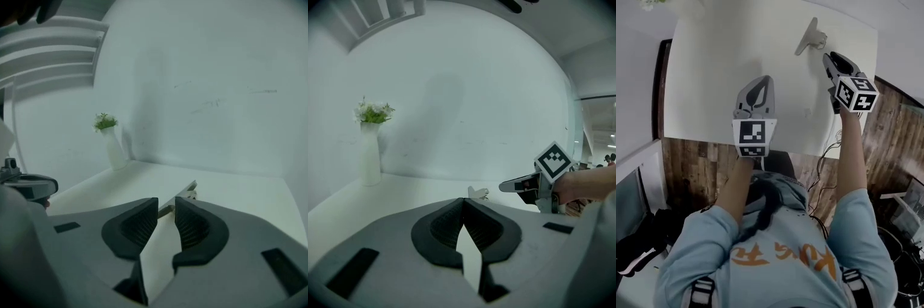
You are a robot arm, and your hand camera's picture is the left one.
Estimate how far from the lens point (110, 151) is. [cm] 48.9 cm
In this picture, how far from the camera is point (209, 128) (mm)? 242 mm
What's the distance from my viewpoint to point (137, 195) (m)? 0.280 m
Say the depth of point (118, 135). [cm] 69.7 cm
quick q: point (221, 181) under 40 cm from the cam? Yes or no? Yes
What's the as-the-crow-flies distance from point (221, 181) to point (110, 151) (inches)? 20.5 in
